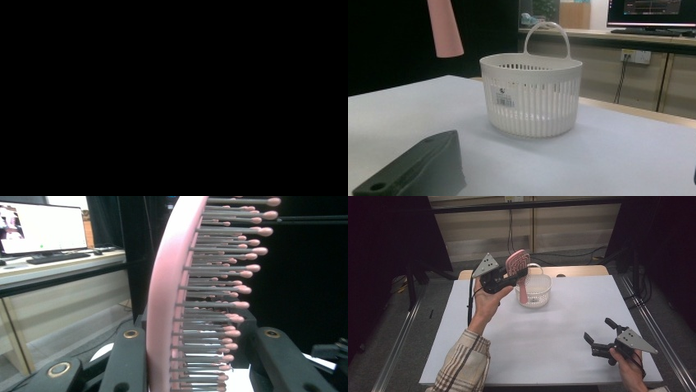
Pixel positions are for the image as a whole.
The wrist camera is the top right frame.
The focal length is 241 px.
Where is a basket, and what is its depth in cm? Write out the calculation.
Position in the image: (532, 98)
Opposite edges: (484, 88), (582, 74)
Apparent size = sqrt((582 - 484)^2 + (88 - 74)^2) = 99 px
Real size: about 14.3 cm
Distance from the camera = focal length * real size / apparent size = 241 * 14.3 / 99 = 34.8 cm
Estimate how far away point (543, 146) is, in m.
0.329
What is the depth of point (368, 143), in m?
0.330
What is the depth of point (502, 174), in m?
0.271
